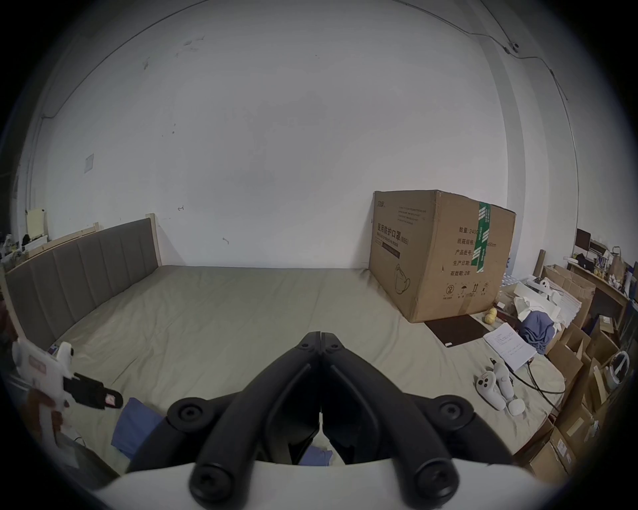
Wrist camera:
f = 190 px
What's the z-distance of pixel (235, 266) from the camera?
46.2 inches
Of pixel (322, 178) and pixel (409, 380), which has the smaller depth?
Pixel (409, 380)
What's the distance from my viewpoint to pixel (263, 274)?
41.4 inches
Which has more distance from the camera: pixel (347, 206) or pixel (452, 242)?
Pixel (347, 206)
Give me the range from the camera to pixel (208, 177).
38.7 inches
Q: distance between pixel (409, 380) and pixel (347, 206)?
37.6 inches
